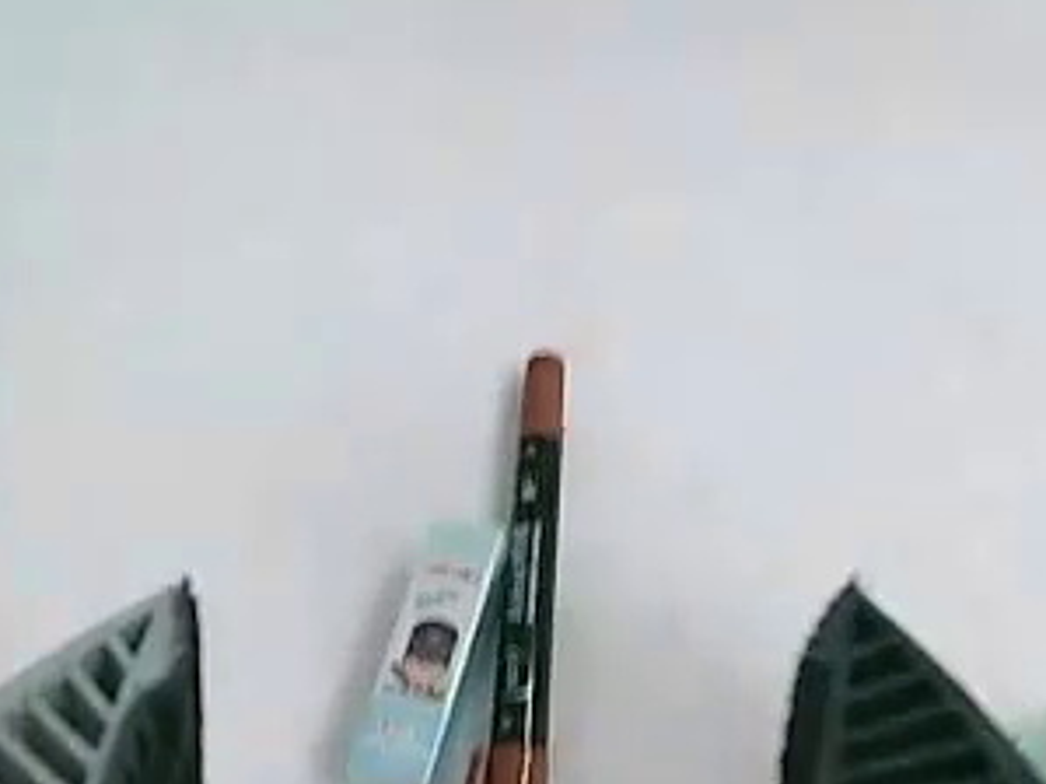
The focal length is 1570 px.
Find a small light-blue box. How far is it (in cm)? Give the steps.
Position in the image: (400, 743)
Opposite edges: (386, 654), (470, 678)
Size in the image = sqrt((470 - 386)**2 + (678 - 654)**2) = 87 px
True size ~ 1.7 cm
Depth = focal length * true size / size in the image = 1570 * 1.7 / 87 = 30.7 cm
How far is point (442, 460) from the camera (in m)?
0.357
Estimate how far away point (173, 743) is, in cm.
11.5
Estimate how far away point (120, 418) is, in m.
0.377
